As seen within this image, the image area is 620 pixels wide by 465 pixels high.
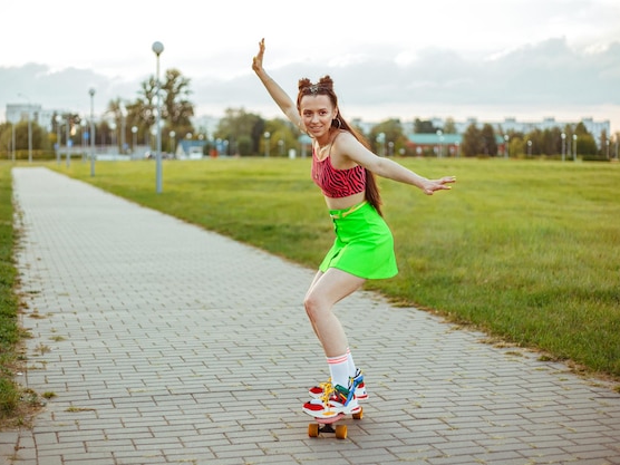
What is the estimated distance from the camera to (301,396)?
5997 millimetres

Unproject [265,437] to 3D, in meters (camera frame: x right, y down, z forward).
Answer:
(-0.24, 1.11, 5.07)

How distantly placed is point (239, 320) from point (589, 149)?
11250 mm

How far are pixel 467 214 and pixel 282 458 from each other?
1753 centimetres

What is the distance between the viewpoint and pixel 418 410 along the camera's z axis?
18.5ft

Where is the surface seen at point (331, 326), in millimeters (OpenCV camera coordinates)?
(121, 519, 5183)

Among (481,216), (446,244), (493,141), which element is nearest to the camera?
(446,244)

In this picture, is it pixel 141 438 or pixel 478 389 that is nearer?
pixel 141 438

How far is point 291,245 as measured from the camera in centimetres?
1586

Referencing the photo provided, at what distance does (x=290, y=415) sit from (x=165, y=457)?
104 cm

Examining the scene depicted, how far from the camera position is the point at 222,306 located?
9916 mm

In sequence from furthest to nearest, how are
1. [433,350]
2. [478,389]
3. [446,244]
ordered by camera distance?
1. [446,244]
2. [433,350]
3. [478,389]

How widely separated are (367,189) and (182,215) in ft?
60.5

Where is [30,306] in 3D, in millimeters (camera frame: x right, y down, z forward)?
(-2894, 762, 9723)

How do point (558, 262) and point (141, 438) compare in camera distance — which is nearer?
point (141, 438)

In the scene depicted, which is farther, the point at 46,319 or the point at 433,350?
the point at 46,319

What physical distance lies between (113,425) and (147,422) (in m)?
0.20

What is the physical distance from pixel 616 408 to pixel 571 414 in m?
0.32

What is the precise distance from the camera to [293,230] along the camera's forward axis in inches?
726

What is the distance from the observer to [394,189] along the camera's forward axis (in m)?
36.5

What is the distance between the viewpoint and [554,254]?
42.6 ft

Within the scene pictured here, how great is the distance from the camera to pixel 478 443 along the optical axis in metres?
4.97

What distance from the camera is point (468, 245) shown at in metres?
14.6
